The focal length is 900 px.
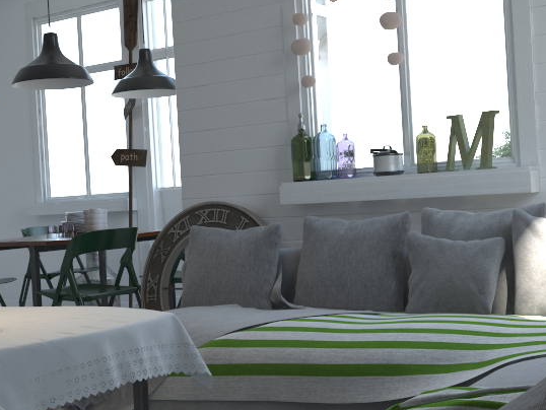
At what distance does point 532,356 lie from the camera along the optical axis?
3.41 m

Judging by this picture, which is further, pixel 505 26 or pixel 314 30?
pixel 314 30

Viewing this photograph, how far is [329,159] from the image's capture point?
11.5 metres

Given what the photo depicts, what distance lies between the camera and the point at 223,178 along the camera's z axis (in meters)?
5.86

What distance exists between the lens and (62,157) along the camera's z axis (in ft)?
32.4

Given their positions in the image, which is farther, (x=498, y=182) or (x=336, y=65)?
(x=336, y=65)

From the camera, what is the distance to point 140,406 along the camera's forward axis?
3.36 meters

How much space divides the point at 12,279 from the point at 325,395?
420 cm

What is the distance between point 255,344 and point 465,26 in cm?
219

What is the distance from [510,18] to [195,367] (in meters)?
2.66

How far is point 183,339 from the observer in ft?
11.5

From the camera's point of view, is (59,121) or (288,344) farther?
(59,121)

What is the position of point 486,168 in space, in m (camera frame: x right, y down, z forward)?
(1.12, -0.19, 4.86)

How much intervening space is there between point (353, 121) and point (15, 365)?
3.10 m

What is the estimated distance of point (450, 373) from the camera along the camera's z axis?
357 centimetres

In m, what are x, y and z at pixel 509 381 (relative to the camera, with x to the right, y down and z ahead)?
(0.74, 0.55, 2.88)

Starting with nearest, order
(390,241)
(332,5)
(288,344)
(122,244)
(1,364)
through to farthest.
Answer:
(1,364) < (288,344) < (390,241) < (332,5) < (122,244)

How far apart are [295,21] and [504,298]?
6.82 ft

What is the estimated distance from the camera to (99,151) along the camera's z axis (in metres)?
9.59

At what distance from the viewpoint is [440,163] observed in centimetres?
516

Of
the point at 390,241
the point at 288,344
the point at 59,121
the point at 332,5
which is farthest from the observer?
the point at 59,121

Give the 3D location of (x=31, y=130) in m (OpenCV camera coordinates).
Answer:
(-2.73, -0.85, 10.03)

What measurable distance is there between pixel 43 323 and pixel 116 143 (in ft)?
20.6
